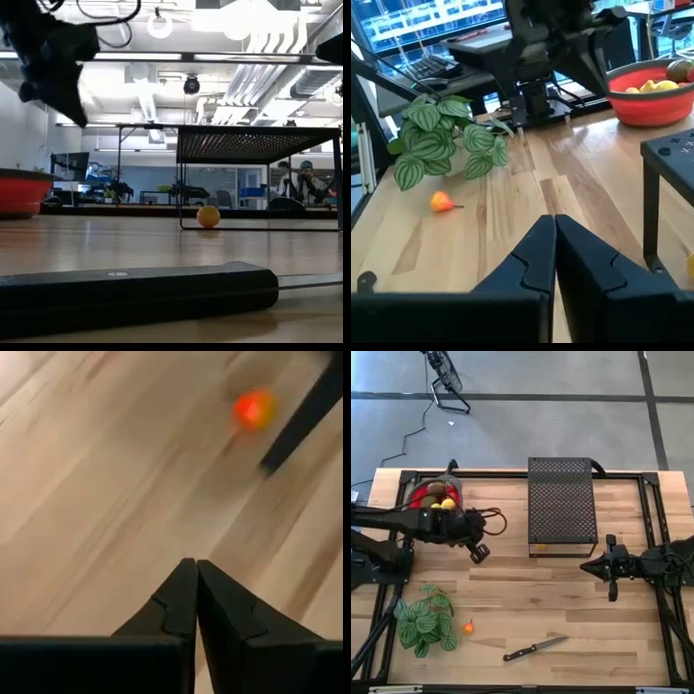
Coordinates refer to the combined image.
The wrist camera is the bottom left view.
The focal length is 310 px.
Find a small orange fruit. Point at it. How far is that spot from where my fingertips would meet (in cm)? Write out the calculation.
Where the fingertips would meet: at (195, 579), depth ≈ 11.0 cm
Small orange fruit: at (253, 409), depth ≈ 26.2 cm
Forward = object depth − fingertip depth = 26.2 − 11.0 = 15.2 cm
Right of the fingertips ≈ 6.3 cm
Down from the fingertips ≈ -11.8 cm
Straight-line distance = √(forward² + right² + down²) = √(15.2² + 6.3² + (-11.8)²) = 20.2 cm
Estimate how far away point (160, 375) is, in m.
0.288
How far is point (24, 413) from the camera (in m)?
0.270
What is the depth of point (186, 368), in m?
0.291
